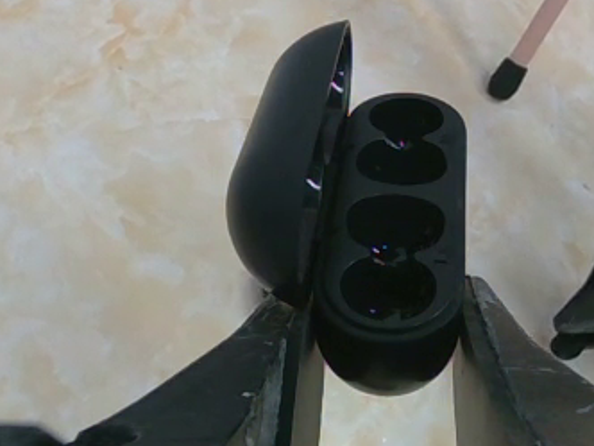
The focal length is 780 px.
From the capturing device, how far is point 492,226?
46.1cm

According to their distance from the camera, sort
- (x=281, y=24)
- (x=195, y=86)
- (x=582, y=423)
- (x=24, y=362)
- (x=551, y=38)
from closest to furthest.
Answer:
(x=582, y=423)
(x=24, y=362)
(x=195, y=86)
(x=281, y=24)
(x=551, y=38)

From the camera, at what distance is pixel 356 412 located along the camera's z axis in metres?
0.38

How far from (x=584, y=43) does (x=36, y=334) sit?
44.6cm

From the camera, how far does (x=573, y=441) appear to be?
0.07 meters

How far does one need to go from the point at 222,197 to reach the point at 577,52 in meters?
0.32

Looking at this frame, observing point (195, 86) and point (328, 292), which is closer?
point (328, 292)

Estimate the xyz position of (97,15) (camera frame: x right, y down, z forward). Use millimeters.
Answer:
(-108, -114, 433)

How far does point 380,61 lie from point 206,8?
0.11 m

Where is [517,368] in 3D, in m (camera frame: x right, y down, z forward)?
(0.027, 0.018, 0.093)

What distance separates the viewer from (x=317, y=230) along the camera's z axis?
123mm

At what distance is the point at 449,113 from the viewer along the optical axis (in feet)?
0.48

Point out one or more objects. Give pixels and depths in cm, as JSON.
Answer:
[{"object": "open black charging case", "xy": [387, 237], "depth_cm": 13.3}]

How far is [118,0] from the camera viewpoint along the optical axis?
0.44 m

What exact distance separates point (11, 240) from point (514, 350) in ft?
1.00

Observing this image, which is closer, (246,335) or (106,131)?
(246,335)

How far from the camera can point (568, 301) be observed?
45.4 centimetres

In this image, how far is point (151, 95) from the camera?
0.42 m
